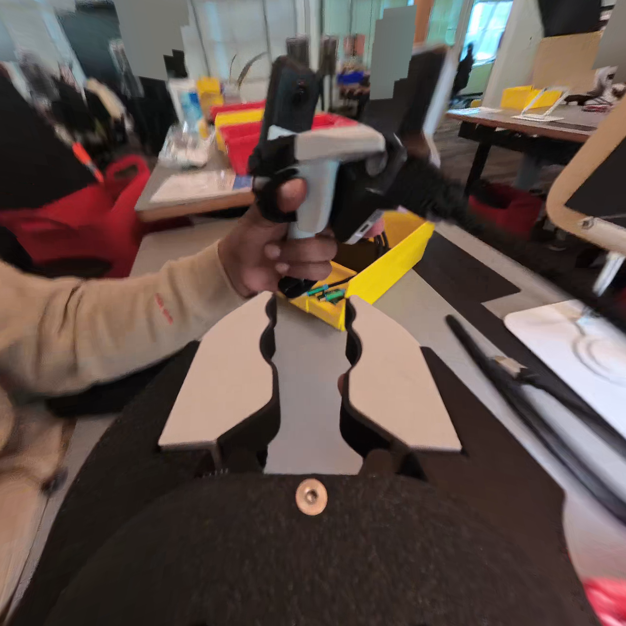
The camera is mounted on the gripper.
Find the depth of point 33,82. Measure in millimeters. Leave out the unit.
2754
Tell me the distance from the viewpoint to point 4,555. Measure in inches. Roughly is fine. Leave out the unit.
9
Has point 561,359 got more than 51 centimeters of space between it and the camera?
no
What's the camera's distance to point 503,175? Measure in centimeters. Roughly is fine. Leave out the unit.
292
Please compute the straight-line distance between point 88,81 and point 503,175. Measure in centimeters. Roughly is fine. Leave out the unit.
491
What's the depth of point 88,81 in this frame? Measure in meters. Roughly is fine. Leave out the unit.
3.08
